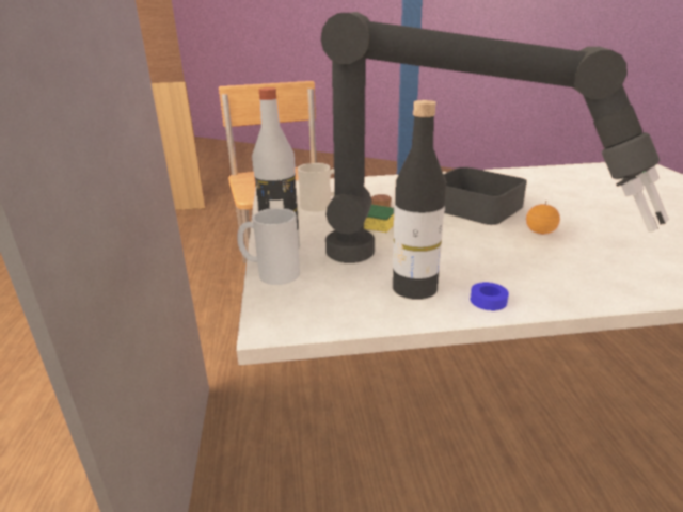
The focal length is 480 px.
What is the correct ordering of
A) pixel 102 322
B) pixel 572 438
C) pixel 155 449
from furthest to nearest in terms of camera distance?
pixel 572 438 → pixel 155 449 → pixel 102 322

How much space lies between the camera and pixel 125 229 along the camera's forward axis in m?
0.926

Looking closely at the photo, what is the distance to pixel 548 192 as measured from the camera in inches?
47.52

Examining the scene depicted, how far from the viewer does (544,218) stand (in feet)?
3.120

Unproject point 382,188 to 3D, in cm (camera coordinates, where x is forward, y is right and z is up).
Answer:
(126.4, 10.8, 17.7)

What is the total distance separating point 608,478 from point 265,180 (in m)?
1.200

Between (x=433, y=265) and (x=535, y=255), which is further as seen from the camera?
(x=535, y=255)

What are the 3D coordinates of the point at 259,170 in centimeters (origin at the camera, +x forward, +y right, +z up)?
(86.0, -14.6, 15.3)

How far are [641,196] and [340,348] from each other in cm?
54.0

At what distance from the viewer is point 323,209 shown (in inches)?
44.53

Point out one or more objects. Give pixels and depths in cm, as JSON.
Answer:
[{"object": "bin", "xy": [482, 204], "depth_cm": 102.4}, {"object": "mug", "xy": [315, 187], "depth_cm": 109.9}, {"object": "bottle", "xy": [418, 212], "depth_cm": 70.9}]

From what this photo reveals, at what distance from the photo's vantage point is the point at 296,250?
0.825 m

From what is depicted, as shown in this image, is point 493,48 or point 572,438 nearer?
point 493,48

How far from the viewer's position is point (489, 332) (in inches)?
28.12

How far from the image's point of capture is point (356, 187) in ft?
2.774

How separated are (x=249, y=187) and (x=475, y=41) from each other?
57.98 inches

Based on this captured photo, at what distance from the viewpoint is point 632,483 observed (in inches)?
50.21

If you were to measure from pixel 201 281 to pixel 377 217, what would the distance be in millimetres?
1501
